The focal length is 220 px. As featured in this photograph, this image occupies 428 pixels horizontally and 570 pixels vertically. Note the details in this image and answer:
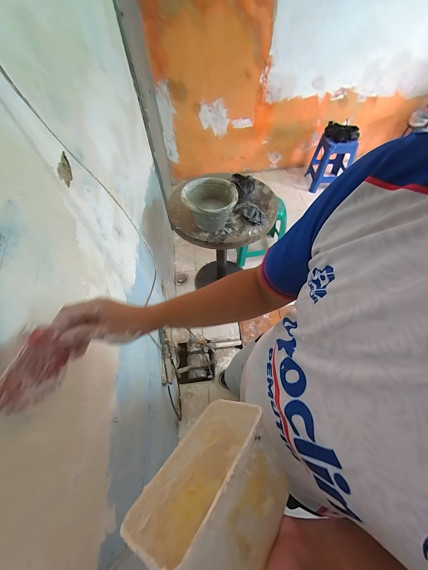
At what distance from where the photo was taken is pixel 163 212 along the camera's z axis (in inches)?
63.94

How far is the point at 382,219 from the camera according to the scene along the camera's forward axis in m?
0.20

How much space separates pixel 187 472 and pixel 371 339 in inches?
12.29

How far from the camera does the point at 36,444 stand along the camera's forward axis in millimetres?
311

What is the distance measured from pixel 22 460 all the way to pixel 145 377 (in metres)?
0.60

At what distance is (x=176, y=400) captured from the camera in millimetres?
1304

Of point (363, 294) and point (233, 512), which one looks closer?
point (363, 294)

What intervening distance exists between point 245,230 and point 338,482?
98.4 centimetres

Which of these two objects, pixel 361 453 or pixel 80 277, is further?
pixel 80 277

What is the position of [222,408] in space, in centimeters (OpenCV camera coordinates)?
(1.4, 20.9, 38.1)

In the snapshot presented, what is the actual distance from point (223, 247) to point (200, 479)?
0.89 meters

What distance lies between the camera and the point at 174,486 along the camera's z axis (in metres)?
0.30

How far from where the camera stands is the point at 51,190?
440 millimetres

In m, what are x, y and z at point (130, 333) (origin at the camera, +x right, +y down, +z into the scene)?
(-0.129, 0.074, 0.346)

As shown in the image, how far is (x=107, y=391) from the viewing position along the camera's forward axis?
56.9 centimetres

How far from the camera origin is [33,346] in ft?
0.90

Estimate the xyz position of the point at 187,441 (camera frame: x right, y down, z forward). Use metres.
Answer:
(-0.041, 0.239, 0.343)

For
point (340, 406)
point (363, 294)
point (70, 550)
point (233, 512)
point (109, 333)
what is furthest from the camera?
point (70, 550)

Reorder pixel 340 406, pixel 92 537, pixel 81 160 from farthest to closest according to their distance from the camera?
1. pixel 81 160
2. pixel 92 537
3. pixel 340 406

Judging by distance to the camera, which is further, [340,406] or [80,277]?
[80,277]

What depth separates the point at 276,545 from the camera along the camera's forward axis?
0.27m

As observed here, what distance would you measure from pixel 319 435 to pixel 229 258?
1.79 m

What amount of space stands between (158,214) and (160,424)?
129.1cm
